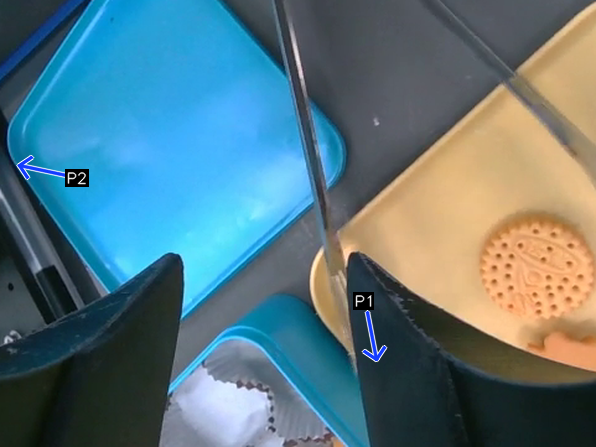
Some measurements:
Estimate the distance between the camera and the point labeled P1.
The depth is 11.1 cm.

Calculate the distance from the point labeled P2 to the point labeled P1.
Approximately 31.7 cm.

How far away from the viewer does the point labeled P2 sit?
I'd say 33.2 cm.

